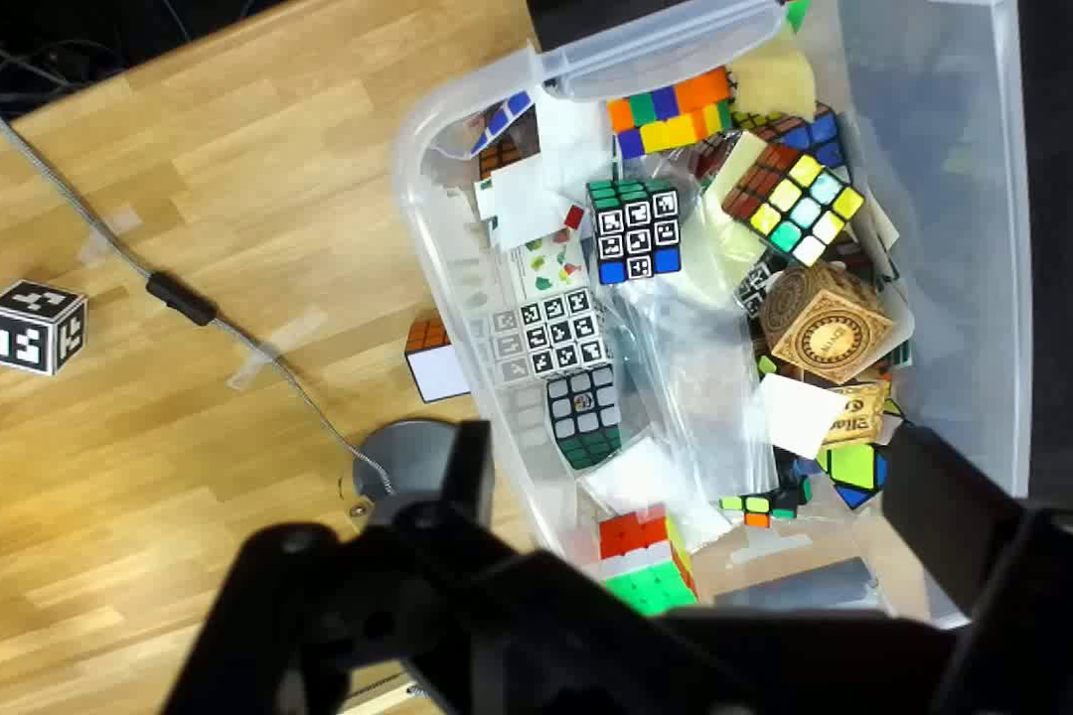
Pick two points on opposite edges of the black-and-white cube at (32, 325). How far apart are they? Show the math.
Actual size: about 7.7 cm
Endpoints: (22, 371), (42, 284)
Size in the image = sqrt((42 - 22)^2 + (371 - 284)^2) = 89 px
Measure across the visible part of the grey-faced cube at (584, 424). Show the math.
Actual size: about 7.1 cm
Endpoints: (577, 372), (591, 466)
Size in the image = sqrt((591 - 577)^2 + (466 - 372)^2) = 95 px
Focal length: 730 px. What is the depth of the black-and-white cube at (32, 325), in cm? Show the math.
Distance from the camera = focal length * actual size / size in the image = 730 * 7.7 / 89 = 63.2 cm
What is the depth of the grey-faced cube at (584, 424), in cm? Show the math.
Distance from the camera = focal length * actual size / size in the image = 730 * 7.1 / 95 = 54.6 cm
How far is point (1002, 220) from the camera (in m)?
0.375
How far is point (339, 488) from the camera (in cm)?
78.4
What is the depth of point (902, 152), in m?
0.466
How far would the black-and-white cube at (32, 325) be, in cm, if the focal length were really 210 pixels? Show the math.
Distance from the camera = focal length * actual size / size in the image = 210 * 7.7 / 89 = 18.2 cm
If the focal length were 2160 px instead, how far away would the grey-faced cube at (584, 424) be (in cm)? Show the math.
Distance from the camera = focal length * actual size / size in the image = 2160 * 7.1 / 95 = 161.4 cm
